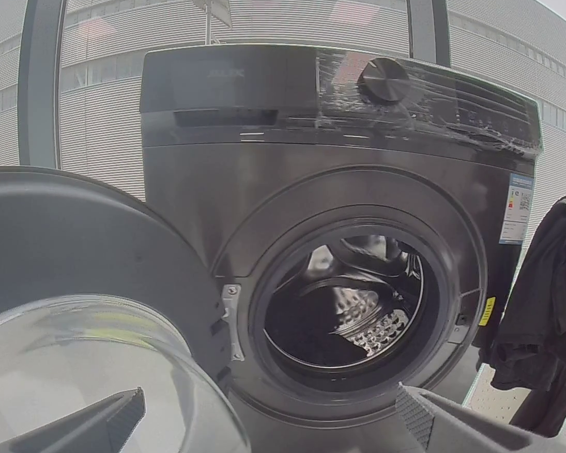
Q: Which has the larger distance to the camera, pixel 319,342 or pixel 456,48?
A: Pixel 456,48, it's more distant.
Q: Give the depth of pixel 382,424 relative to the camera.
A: 44.9 cm, roughly.
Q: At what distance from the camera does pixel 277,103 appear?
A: It's roughly 28.5 cm from the lens.
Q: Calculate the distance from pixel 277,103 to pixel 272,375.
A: The distance is about 38.4 cm.
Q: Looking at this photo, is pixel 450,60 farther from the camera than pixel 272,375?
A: yes
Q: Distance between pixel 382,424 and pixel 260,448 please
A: I get 25.6 cm.
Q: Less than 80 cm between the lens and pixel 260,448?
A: yes
